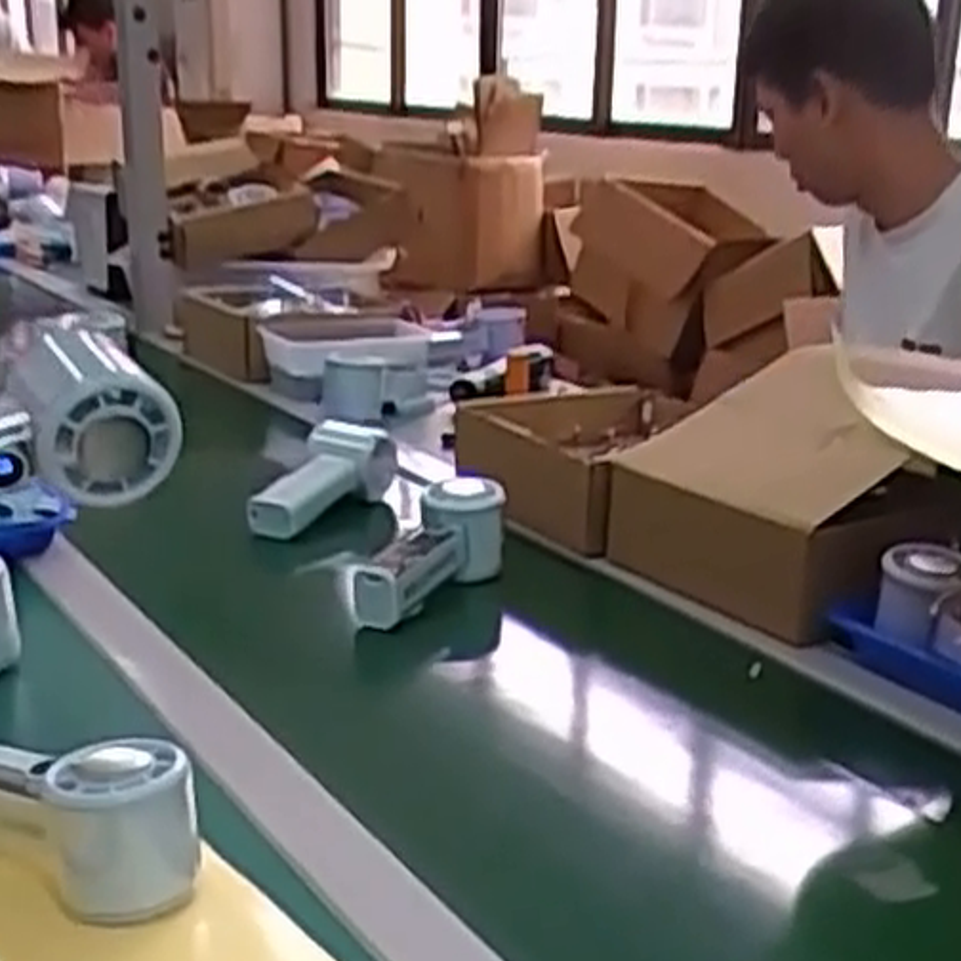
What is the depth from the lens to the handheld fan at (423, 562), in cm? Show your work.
Edges: (341, 592), (504, 510)
True span across the line of sight ~ 11.9 cm
Apparent span = sqrt((504 - 341)**2 + (592 - 510)**2) = 182 px
Focal length ~ 1420 px
Distance from the camera = focal length * true span / apparent span = 1420 * 11.9 / 182 = 92.8 cm
